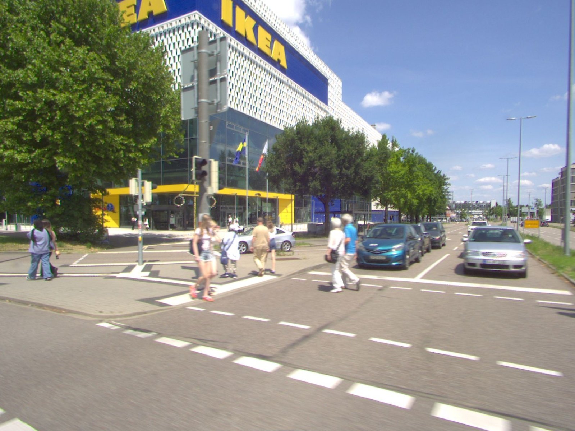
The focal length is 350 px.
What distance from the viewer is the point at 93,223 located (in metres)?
22.1

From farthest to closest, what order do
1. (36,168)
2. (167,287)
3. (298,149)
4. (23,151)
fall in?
(298,149)
(36,168)
(23,151)
(167,287)

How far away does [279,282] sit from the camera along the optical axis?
30.9 ft

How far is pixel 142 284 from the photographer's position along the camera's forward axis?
896 centimetres

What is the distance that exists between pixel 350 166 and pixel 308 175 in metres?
3.63

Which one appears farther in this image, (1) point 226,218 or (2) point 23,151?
(1) point 226,218

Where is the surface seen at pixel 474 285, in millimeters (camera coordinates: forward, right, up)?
(8693, 4589, -1660)

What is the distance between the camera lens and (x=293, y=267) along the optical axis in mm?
11647

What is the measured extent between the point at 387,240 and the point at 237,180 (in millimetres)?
57772

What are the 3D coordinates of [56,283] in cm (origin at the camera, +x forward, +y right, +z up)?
(847, -560, -159)

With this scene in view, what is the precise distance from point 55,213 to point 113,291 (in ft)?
53.1

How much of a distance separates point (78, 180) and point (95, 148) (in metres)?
2.08

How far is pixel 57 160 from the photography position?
19.1m

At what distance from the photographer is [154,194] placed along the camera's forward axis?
13.5 m

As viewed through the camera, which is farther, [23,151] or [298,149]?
[298,149]

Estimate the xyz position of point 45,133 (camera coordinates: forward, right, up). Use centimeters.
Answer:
(1835, -1264, 411)

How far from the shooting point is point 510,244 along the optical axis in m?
10.3

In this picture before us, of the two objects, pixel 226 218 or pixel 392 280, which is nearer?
pixel 392 280

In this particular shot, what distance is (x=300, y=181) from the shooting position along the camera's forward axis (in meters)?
31.5

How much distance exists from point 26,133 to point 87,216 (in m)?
5.43

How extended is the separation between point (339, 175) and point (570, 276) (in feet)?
70.0

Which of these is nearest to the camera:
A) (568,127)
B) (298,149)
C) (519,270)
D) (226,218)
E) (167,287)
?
(167,287)

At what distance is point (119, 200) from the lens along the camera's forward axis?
158ft
